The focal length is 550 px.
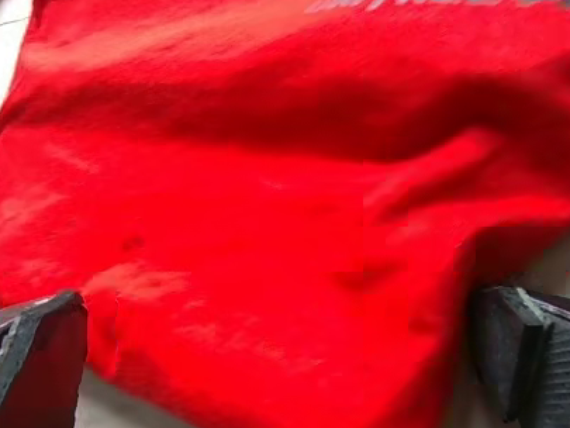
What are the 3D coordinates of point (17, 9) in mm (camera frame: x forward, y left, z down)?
(277, 137, -105)

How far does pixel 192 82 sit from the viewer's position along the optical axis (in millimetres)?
151

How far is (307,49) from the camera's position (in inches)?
5.07

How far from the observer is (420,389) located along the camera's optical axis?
9.1 centimetres

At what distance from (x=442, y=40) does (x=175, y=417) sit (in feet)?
0.302

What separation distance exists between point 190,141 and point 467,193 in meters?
0.075

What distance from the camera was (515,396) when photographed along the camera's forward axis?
0.084m

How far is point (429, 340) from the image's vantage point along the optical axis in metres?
0.092

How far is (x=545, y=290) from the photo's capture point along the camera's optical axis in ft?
0.313

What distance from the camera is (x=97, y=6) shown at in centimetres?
21.1

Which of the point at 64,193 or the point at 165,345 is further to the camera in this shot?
the point at 64,193

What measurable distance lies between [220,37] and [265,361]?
0.093m

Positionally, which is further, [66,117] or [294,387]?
[66,117]

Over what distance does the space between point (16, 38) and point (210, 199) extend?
19.3cm

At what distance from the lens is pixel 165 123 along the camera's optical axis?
0.154 metres

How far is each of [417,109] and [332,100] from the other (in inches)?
0.82

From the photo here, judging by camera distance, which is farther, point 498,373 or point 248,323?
point 248,323

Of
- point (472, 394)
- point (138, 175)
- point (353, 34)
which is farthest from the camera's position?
point (138, 175)

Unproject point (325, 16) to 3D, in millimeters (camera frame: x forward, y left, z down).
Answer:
(131, -9, -45)

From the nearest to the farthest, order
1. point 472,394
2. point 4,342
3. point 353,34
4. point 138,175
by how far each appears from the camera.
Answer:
point 4,342
point 472,394
point 353,34
point 138,175

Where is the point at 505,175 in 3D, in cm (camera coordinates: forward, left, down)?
(9.8, -3.7, -0.6)

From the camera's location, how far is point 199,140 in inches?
5.68

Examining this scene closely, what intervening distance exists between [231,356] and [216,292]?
0.019m
